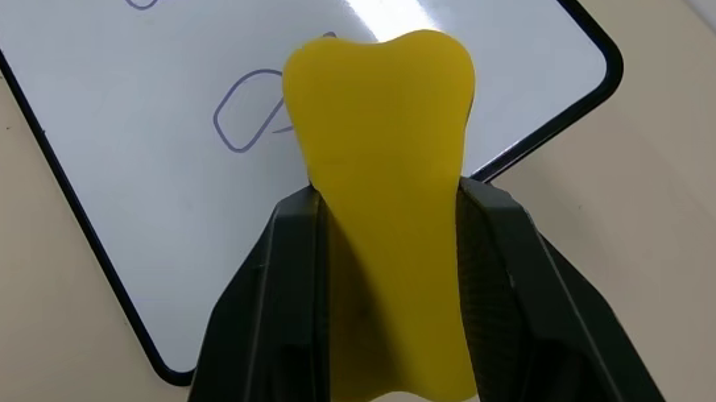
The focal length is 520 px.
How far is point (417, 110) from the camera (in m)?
0.092
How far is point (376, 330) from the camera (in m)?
0.095
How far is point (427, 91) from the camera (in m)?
0.093
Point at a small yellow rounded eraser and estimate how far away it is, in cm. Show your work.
Location: (384, 258)
Edges: (377, 42), (386, 391)
Size in the image = √((386 - 377)² + (391 - 42)²) = 349 px
Real size ≈ 6.4 cm
Distance from the camera = focal length × real size / size in the image = 520 × 6.4 / 349 = 9.5 cm
